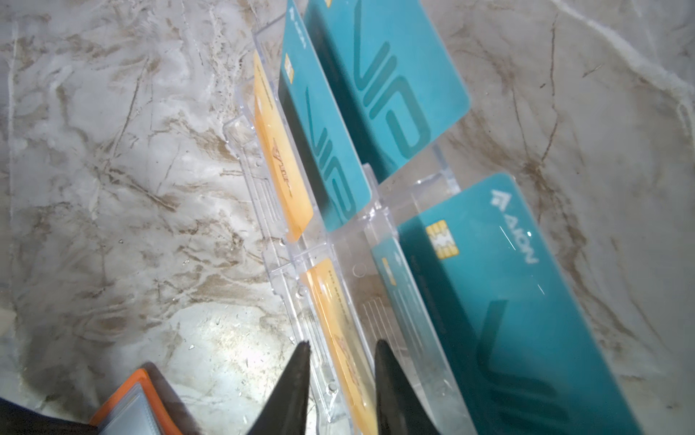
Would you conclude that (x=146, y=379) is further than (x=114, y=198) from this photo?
No

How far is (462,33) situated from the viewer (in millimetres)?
180

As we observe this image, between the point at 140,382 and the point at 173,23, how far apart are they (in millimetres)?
283

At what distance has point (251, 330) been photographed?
177 mm

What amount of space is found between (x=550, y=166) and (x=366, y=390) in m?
0.17

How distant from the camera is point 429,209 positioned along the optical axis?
0.257 ft

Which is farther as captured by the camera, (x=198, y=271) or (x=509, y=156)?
(x=198, y=271)

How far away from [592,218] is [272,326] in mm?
221

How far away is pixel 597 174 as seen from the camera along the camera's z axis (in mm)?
155

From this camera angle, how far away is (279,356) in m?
0.17

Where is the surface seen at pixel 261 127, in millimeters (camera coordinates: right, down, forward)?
(-51, -51, 151)

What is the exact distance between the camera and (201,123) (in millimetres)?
205

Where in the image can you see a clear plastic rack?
[375, 222]

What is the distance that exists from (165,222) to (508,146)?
263 millimetres

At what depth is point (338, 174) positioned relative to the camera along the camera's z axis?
10.0cm

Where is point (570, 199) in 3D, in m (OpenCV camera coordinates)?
(0.144, -0.010, 0.155)

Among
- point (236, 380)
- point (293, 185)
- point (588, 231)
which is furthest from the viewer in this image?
point (236, 380)

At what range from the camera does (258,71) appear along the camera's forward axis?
0.415 feet
